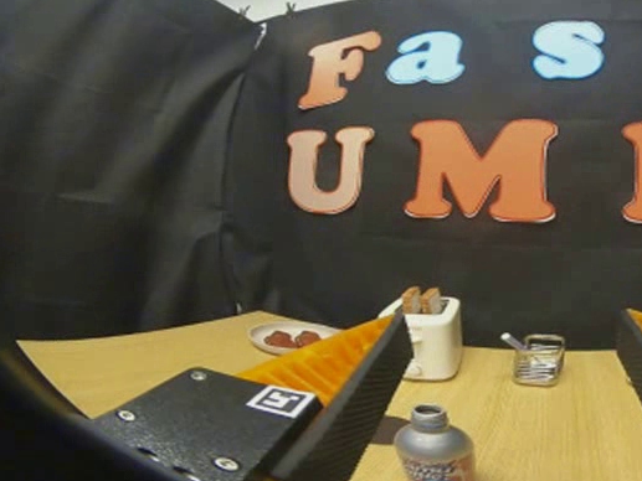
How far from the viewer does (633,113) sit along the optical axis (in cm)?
65.0

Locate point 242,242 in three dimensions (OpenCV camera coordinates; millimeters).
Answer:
(-244, 13, 1238)

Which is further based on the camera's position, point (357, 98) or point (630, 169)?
point (357, 98)

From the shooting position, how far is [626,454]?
350 mm

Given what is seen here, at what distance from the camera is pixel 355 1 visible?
1056 mm

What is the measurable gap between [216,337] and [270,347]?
0.178 m

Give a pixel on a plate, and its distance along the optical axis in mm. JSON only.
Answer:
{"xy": [292, 330], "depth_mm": 1012}

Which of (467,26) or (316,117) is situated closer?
(467,26)

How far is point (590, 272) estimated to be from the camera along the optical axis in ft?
2.422

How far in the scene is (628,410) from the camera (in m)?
0.452

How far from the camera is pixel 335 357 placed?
0.407 ft

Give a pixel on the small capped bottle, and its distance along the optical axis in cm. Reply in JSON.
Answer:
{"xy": [434, 456], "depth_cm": 29.3}

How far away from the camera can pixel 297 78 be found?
1.163 m

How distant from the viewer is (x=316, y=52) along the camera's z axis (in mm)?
1126

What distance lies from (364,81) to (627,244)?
0.829 meters

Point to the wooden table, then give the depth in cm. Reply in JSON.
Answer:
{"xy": [566, 448], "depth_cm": 41.1}

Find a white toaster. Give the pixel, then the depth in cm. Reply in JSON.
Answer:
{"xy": [434, 336], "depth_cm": 63.6}

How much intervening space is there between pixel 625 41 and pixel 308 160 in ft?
2.999

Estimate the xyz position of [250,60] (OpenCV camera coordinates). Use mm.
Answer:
(-296, -661, 1263)

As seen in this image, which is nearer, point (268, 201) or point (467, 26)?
point (467, 26)

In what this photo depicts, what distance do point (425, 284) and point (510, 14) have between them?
0.824m

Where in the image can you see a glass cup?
[540,360]
